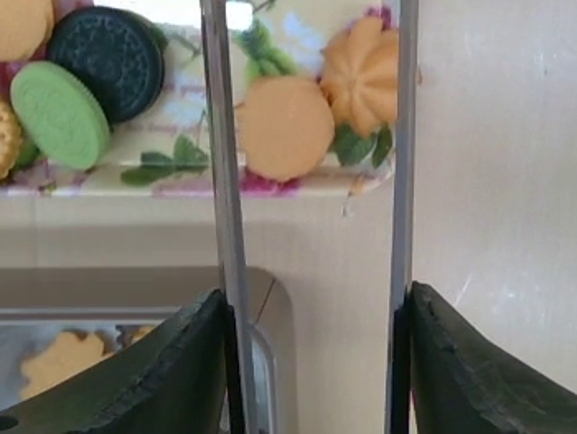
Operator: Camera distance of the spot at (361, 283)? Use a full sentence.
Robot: Along the camera's viewing axis, the spot at (361, 283) is 28.7cm out.
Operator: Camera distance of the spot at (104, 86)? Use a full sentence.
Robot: Along the camera's viewing axis, the spot at (104, 86) is 26.1cm out.
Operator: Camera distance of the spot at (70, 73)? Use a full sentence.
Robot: Along the camera's viewing axis, the spot at (70, 73) is 26.1cm out.
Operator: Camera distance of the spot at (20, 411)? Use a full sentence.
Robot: Along the camera's viewing axis, the spot at (20, 411) is 8.4cm out.
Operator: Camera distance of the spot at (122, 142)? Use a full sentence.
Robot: Along the camera's viewing axis, the spot at (122, 142) is 28.1cm out.
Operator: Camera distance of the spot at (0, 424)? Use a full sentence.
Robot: Along the camera's viewing axis, the spot at (0, 424) is 7.8cm out.
